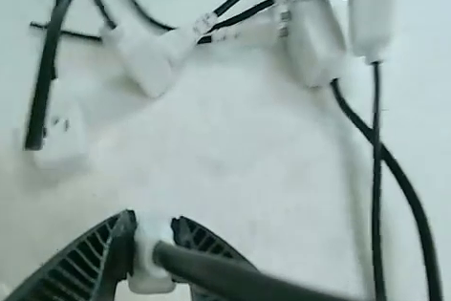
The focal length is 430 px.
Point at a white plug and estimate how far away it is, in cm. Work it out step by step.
Position in the image: (314, 40)
Endpoints: (305, 2), (326, 85)
Apparent size = √((326 - 305)² + (85 - 2)²) = 86 px
Real size ≈ 4.9 cm
Distance from the camera = focal length × real size / apparent size = 430 × 4.9 / 86 = 24.5 cm
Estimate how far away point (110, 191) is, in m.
0.24
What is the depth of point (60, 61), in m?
0.29
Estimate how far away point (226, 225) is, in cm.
22.4
